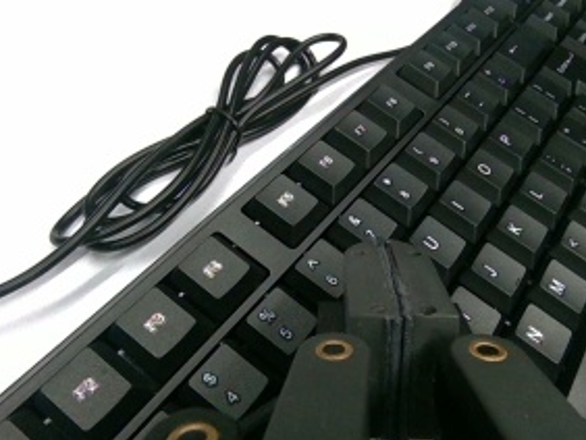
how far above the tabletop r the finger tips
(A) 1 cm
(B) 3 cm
B
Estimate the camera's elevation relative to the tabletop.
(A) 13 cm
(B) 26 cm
A
